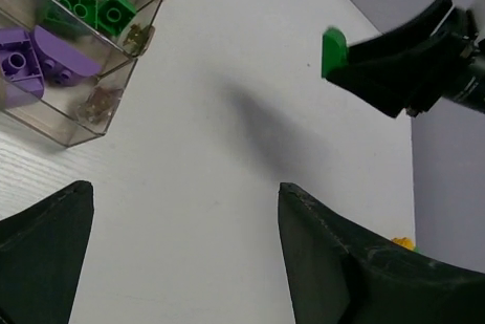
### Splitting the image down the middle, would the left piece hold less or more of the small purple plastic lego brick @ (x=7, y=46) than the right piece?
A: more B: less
A: more

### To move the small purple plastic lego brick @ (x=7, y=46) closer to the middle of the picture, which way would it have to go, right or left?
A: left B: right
B: right

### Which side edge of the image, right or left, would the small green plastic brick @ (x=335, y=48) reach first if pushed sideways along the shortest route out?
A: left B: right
B: right

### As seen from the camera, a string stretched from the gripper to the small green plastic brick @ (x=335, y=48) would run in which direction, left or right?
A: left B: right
B: right

